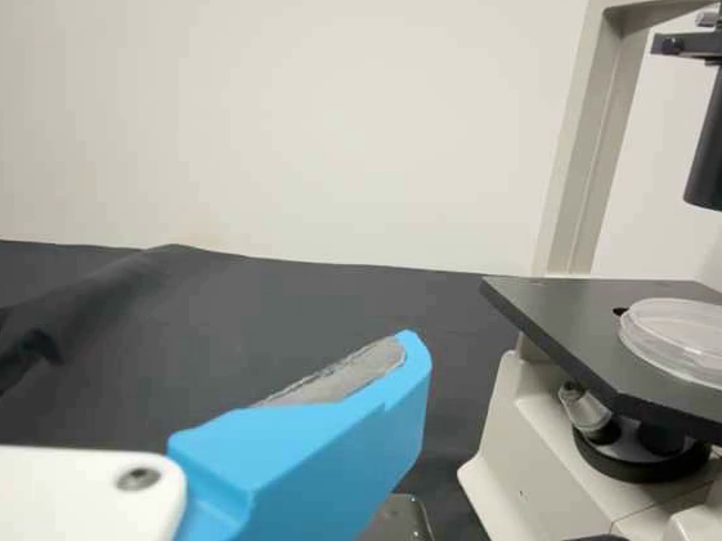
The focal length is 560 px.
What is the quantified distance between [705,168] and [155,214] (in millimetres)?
901

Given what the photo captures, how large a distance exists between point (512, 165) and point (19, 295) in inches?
31.42

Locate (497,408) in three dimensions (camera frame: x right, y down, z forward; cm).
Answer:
(10.7, 10.9, 44.4)

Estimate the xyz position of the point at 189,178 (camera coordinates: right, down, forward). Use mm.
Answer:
(-304, -164, 989)

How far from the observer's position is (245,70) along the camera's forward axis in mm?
928

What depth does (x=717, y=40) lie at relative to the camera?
0.855ft

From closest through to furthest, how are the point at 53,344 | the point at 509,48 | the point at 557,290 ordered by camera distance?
the point at 557,290 < the point at 53,344 < the point at 509,48

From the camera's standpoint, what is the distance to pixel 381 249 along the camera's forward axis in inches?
40.20

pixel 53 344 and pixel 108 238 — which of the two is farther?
pixel 108 238

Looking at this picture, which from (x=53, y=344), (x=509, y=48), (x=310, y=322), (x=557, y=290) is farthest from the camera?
(x=509, y=48)

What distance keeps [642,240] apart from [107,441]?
0.898m

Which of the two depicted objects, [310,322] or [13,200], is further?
[13,200]

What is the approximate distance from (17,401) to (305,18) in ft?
2.256

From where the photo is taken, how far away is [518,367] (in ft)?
1.388

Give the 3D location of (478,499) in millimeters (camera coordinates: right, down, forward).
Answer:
(90, 176, 436)

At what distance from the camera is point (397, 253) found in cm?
102.3

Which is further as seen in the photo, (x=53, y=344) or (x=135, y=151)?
(x=135, y=151)

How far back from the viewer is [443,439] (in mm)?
519

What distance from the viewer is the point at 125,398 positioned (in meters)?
0.552

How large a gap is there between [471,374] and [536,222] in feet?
1.449

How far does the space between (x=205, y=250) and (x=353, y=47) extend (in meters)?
0.438

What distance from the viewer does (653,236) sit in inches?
39.16

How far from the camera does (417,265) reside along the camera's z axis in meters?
1.030
